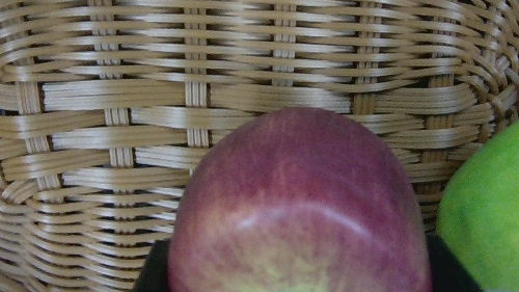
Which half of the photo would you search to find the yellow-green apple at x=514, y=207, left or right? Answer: right
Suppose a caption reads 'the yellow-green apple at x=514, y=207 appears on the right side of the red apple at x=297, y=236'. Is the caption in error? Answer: no
